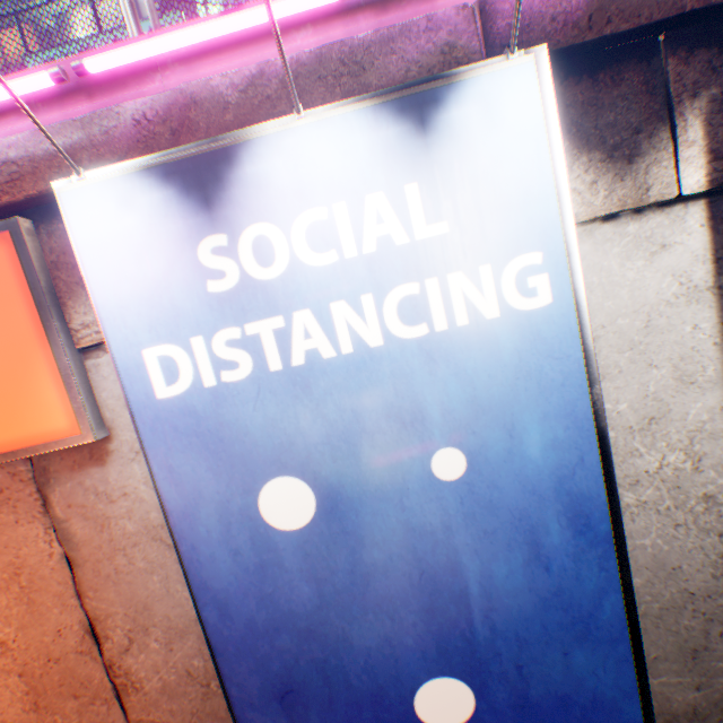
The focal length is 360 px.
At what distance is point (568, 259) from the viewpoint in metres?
1.98

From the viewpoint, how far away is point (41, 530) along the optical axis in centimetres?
302

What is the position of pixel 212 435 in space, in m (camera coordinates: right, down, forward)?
(-0.88, 0.44, 2.15)

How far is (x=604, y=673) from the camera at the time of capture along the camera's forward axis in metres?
2.30

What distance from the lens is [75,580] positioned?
121 inches

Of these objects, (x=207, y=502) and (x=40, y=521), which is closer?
(x=207, y=502)

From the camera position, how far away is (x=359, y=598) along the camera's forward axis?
2270 millimetres

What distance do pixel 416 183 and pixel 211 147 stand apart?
3.63ft

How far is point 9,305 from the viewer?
2.60m

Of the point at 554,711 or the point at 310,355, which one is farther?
the point at 554,711

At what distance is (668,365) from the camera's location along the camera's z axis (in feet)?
8.85

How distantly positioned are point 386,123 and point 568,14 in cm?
147

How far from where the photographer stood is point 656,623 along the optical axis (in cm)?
298

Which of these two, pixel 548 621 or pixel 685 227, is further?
pixel 685 227

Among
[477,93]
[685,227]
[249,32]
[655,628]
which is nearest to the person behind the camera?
[477,93]

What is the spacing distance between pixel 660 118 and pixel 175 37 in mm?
3395

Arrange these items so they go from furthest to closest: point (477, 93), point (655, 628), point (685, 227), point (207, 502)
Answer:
point (655, 628) → point (685, 227) → point (207, 502) → point (477, 93)

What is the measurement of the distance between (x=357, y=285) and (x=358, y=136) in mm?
769

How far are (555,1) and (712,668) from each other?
514cm

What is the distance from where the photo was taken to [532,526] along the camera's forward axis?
2.18 meters

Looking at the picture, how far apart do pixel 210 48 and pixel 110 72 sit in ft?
2.67

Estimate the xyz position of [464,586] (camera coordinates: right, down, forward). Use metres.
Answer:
(0.64, 1.40, 2.24)

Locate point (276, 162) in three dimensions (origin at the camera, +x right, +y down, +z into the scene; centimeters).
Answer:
(-46, -106, 193)
